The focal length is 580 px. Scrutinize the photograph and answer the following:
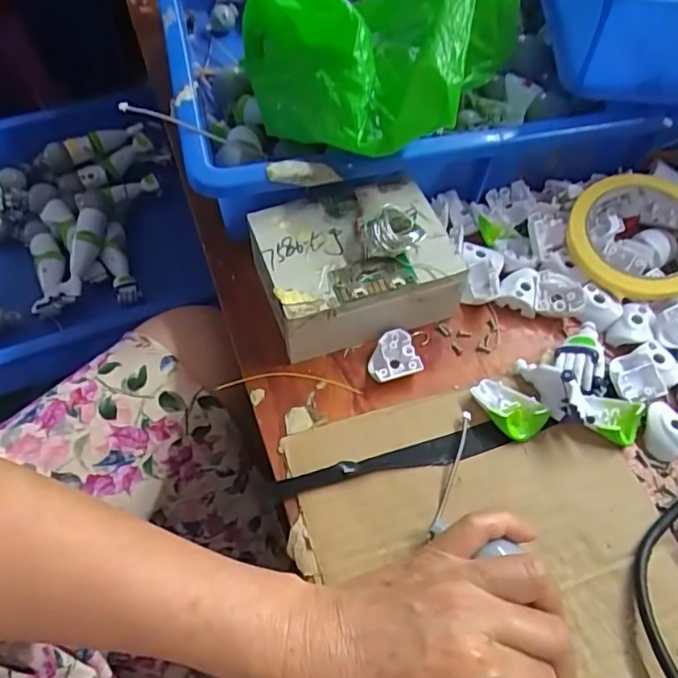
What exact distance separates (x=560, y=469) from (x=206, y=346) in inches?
10.08

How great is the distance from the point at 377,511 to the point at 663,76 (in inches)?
14.23

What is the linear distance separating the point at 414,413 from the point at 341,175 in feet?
0.535

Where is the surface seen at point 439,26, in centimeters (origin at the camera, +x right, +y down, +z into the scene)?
(5.8, -18.1, 33.8)

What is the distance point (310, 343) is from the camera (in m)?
0.371

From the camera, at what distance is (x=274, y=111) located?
1.327ft

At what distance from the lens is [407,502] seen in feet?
1.081

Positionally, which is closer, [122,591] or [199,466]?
[122,591]

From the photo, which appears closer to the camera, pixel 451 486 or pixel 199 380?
pixel 451 486

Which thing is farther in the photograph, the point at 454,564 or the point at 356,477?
the point at 356,477

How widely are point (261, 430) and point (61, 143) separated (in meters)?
0.564

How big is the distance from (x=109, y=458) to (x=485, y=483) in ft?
0.818

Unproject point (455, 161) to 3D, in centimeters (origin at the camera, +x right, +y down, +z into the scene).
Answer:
(8.3, -12.7, 41.7)

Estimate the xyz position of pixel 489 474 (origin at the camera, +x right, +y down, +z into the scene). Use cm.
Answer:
(8.8, 7.9, 34.0)

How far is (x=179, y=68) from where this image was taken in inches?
20.95

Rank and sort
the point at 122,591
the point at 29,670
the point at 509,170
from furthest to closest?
the point at 509,170 > the point at 29,670 > the point at 122,591

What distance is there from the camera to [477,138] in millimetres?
405

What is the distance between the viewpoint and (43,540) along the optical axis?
250 mm

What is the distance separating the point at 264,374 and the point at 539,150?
0.835ft

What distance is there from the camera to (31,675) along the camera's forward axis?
361 millimetres

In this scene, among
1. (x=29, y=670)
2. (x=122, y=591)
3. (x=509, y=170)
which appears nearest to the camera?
(x=122, y=591)

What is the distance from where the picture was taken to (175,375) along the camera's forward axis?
41.7 cm

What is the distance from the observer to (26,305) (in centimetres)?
65.4
